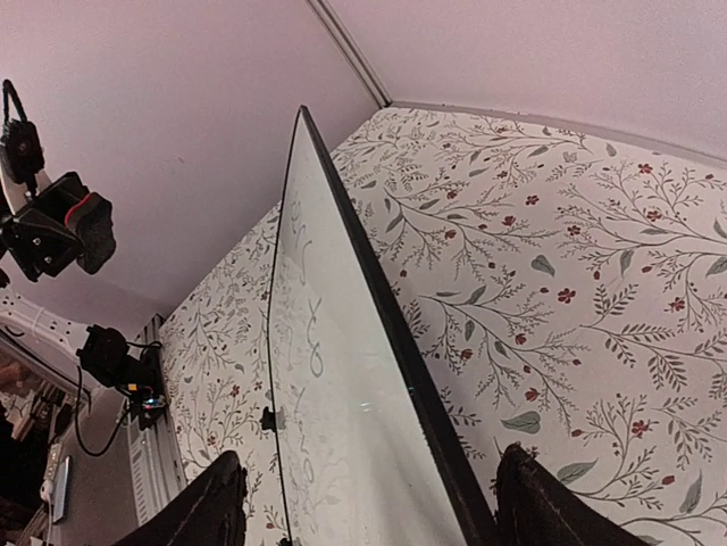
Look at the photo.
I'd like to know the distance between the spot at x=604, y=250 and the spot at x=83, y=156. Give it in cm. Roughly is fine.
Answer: 85 centimeters
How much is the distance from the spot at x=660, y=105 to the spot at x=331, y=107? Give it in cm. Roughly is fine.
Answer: 67 centimeters
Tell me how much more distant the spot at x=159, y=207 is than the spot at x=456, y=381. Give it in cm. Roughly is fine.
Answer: 38 centimeters
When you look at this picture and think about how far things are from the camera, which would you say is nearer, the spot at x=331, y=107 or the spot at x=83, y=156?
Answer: The spot at x=83, y=156
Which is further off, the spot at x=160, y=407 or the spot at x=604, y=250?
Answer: The spot at x=160, y=407
